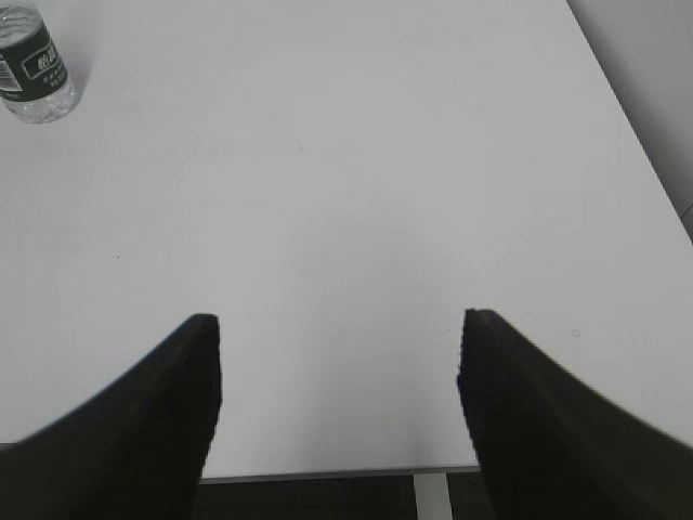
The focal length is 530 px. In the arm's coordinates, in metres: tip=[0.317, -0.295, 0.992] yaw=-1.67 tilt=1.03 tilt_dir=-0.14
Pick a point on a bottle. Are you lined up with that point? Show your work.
Bottle: at (34, 70)
Where the gripper would land if it went straight down: (307, 509)
Offset right in the image ≈ -0.230 m
Offset up in the image ≈ 0.313 m
Image right, in the arm's axes = (cos(yaw), sin(yaw)) = (cos(-1.67), sin(-1.67)) = (-0.099, -0.995)
Image up, in the arm's axes = (-sin(yaw), cos(yaw)) = (0.995, -0.099)
Move = offset right * image right + offset up * image up = -0.230 * (-0.099, -0.995) + 0.313 * (0.995, -0.099) = (0.334, 0.198) m
Goal = tip + move = (0.317, -0.295) + (0.334, 0.198) = (0.651, -0.097) m
Distance to move = sqrt(0.334^2 + 0.198^2) = 0.388 m
Lined up (within 0.02 m)? 0.388 >= 0.02, so no
